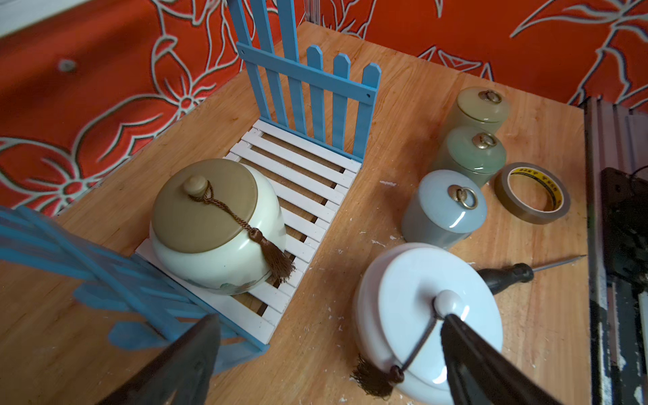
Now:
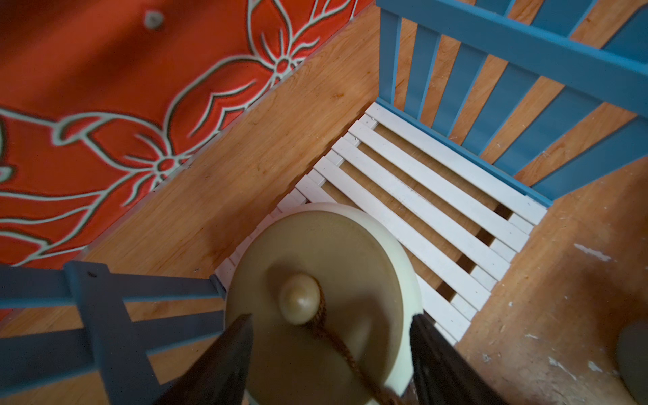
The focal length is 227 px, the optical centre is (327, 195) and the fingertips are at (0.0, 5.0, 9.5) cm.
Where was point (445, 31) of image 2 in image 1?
[278, 70]
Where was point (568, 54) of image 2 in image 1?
[323, 76]
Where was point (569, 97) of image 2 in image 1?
[336, 97]
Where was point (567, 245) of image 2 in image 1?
[376, 182]
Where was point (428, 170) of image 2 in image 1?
[299, 156]
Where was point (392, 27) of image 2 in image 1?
[254, 70]
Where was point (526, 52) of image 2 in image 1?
[311, 78]
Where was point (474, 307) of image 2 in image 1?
[327, 222]
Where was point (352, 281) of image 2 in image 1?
[229, 180]
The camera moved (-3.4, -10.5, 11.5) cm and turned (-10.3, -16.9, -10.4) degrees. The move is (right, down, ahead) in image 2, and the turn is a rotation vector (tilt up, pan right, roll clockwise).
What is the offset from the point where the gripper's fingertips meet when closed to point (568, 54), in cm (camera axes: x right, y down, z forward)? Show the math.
Match in image 1: (323, 76)
Lens distortion: small
With the camera's turn undone = (323, 76) rotated by (10.3, 16.9, 10.4) degrees = (426, 17)
Disparity in x = 426 - 568 = -142 px
Pixels from centre = 426 - 327 = 99 px
Depth = (focal length · move right - pixels from centre · move ahead) / disparity = (227 · (-3.4) - 99 · 11.5) / (-142) = (-771.8 - 1138.5) / (-142) = -1910.3 / (-142) = 13.5 cm
Right of the camera ≈ 14.4 cm
Down from the camera ≈ -7.9 cm
Offset = (right, down, depth) - fingertips = (14.4, -7.9, 13.5) - (0.0, 5.0, 9.5) = (14.4, -12.9, 4.0) cm
If I closed now, would that point be between the fingertips? no
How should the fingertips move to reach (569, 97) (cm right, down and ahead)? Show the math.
Match in image 1: (336, 97)
Lens distortion: small
With the camera's turn undone = (336, 97) rotated by (10.3, 16.9, 10.4) degrees = (436, 45)
Disparity in x = 436 - 569 = -133 px
Pixels from centre = 436 - 327 = 109 px
Depth = (focal length · move right - pixels from centre · move ahead) / disparity = (227 · (-3.4) - 109 · 11.5) / (-133) = (-771.8 - 1253.5) / (-133) = -2025.3 / (-133) = 15.2 cm
Right of the camera ≈ 16.3 cm
Down from the camera ≈ -6.2 cm
Offset = (right, down, depth) - fingertips = (16.3, -6.2, 15.2) - (0.0, 5.0, 9.5) = (16.3, -11.2, 5.7) cm
If I closed now, would that point be between the fingertips? no
